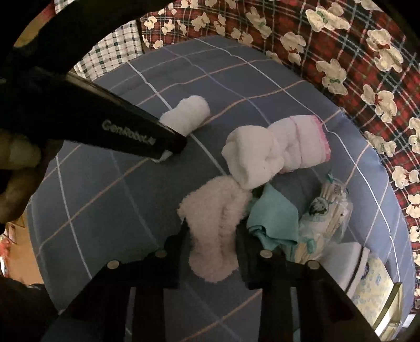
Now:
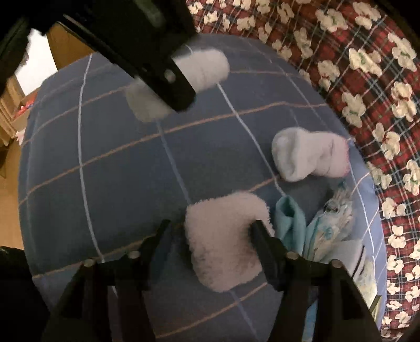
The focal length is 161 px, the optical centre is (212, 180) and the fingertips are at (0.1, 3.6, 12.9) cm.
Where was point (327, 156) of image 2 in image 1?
[295, 145]
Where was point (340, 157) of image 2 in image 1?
[312, 141]
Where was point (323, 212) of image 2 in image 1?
[309, 216]
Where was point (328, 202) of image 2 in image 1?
[314, 202]
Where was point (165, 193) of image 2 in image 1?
[132, 234]
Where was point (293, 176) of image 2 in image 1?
[249, 184]
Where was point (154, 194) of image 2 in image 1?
[125, 236]
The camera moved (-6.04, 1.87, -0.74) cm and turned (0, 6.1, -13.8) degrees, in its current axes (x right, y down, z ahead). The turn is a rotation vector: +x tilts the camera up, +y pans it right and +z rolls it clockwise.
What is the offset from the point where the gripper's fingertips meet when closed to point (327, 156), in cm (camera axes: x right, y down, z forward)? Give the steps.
In image 1: (295, 145)
Lens distortion: too large to triangulate
Depth ≈ 14.1 cm
Right of the camera ≈ 12.6 cm
Down from the camera ≈ -2.7 cm
From the fingertips = (right, down, depth) - fingertips = (12.6, -2.7, 14.1) - (0.1, 3.6, 12.9) = (12.5, -6.3, 1.2) cm
Would closing now pinch that exact spot? no
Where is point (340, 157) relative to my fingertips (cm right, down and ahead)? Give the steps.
In image 1: (312, 141)
Lens distortion: too large to triangulate
Depth ≈ 13.8 cm
Right of the camera ≈ 14.4 cm
Down from the camera ≈ -2.6 cm
From the fingertips = (right, down, depth) - fingertips = (14.4, -2.6, 13.8) - (0.1, 3.6, 12.9) = (14.3, -6.2, 0.9) cm
Would closing now pinch that exact spot? no
